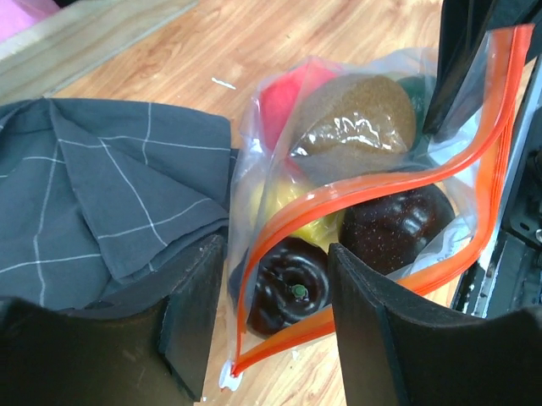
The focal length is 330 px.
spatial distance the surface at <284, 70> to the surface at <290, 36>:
5.4cm
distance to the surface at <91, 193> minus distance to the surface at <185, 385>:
14.1cm
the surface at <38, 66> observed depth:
26.9cm
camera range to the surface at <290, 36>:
38.2cm
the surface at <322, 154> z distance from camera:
15.9cm
